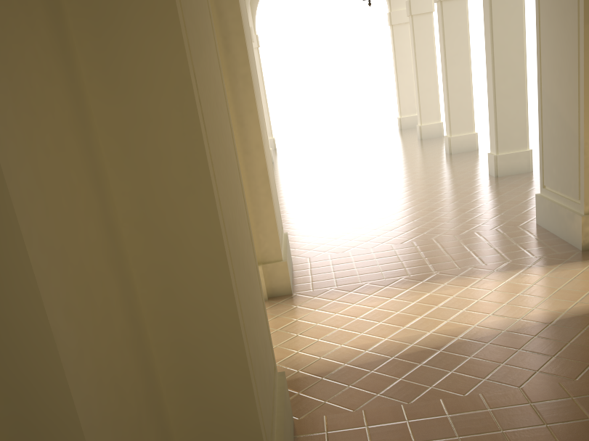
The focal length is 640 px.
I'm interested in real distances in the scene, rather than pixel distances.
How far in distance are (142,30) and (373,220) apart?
830 cm

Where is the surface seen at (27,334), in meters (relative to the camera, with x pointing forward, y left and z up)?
(2.00, 0.85, -0.36)

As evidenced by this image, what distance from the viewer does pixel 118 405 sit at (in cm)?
245

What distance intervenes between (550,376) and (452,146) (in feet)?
39.8

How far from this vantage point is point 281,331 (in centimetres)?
659

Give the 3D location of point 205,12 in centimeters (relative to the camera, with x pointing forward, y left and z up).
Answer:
(378, 50, 116)

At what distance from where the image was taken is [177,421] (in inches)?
125

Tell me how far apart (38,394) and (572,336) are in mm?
4724

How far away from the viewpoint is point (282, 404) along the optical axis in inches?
165

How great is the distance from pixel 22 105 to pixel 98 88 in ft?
2.38

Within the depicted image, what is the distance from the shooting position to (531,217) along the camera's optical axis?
9.38 meters

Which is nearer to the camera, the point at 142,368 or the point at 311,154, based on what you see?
the point at 142,368

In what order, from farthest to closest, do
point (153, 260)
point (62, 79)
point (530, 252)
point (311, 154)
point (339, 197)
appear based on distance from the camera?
point (311, 154), point (339, 197), point (530, 252), point (153, 260), point (62, 79)

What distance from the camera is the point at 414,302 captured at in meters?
6.79

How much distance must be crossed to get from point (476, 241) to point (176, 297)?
6409 mm

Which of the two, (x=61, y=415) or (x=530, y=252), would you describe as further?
(x=530, y=252)

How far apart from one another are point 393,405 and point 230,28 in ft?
14.5

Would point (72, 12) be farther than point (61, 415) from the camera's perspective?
Yes

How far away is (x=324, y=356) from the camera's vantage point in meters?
5.81

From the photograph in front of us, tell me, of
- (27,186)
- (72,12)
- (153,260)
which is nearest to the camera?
(27,186)

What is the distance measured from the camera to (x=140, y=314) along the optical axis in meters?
2.99

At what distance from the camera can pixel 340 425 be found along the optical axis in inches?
180

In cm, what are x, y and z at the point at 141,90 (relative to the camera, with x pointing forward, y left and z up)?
(282, 65, 55)
